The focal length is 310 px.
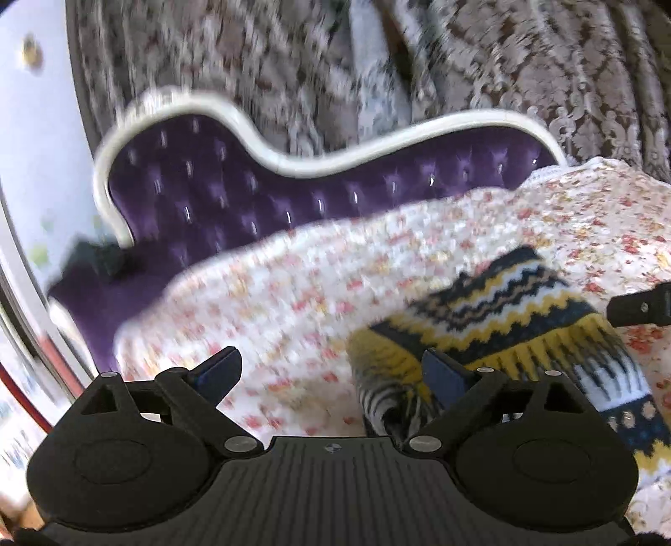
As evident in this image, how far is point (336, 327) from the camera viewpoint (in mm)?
343

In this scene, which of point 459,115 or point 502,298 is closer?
point 502,298

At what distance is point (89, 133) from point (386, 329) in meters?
1.017

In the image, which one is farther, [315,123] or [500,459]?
[315,123]

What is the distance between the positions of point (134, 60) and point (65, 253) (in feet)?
1.974

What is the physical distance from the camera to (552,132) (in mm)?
598

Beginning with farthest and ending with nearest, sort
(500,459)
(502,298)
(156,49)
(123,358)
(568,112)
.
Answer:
(156,49)
(568,112)
(123,358)
(502,298)
(500,459)

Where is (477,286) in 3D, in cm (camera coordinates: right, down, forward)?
(14.0, 0.6, 27.8)

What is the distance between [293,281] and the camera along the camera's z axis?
497 mm

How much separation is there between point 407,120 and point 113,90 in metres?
0.877

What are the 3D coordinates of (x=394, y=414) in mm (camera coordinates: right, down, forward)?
(33, 72, 154)

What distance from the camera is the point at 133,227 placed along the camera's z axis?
0.681 metres

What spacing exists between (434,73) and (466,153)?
216 millimetres

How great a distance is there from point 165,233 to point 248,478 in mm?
804

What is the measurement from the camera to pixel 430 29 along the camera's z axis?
526 millimetres

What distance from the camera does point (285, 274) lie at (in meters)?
0.525

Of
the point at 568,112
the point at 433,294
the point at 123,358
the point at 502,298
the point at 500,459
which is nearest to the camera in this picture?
the point at 500,459

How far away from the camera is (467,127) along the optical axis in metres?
0.635

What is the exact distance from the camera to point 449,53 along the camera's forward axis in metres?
0.556

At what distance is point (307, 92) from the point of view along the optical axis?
2.297ft

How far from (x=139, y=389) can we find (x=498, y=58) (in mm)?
889

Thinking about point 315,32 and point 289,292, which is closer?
point 289,292

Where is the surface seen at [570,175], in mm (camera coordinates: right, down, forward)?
(579, -251, 559)
